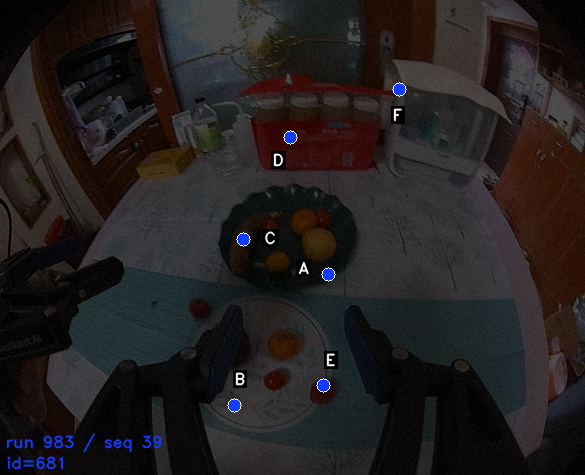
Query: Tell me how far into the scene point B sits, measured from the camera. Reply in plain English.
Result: In camera coordinates, point B has a depth of 242 mm.
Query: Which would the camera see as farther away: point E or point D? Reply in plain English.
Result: Between point E and point D, the greater distance from the camera belongs to point D.
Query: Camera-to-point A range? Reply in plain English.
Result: The camera sees point A at a depth of 333 mm.
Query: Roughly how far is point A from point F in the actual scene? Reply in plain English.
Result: The Euclidean distance from point A to point F measures 414 mm.
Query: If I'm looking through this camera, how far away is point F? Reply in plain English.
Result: Relative to the camera, point F sits at a depth of 337 mm.
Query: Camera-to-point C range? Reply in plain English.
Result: In this image, the depth of point C is roughly 355 mm.
